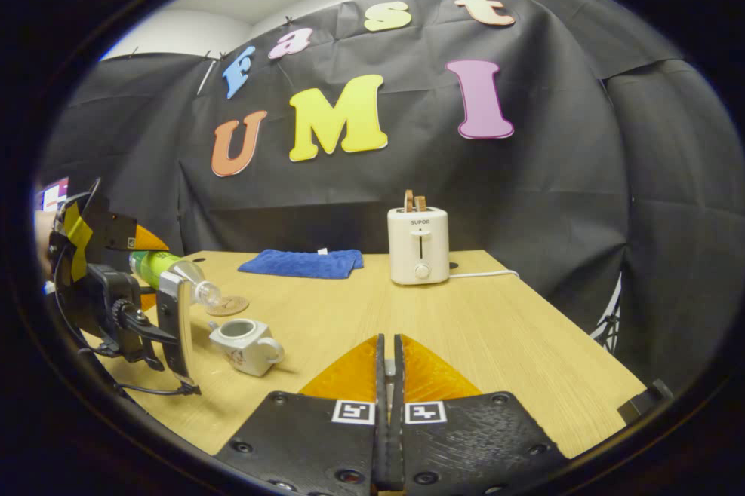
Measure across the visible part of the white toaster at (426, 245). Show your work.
Actual span: about 12.5 cm
Endpoints: (388, 247), (448, 244)
Span in pixels = sqrt((448 - 388)^2 + (247 - 244)^2) = 60 px
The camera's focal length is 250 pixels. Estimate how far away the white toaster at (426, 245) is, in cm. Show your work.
Distance from the camera = focal length * actual span / span in pixels = 250 * 12.5 / 60 = 52.1 cm
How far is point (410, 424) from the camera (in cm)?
6.0
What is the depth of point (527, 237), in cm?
68.7
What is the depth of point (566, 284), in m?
0.66
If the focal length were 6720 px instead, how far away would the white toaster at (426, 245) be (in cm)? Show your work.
Distance from the camera = focal length * actual span / span in pixels = 6720 * 12.5 / 60 = 1400.0 cm
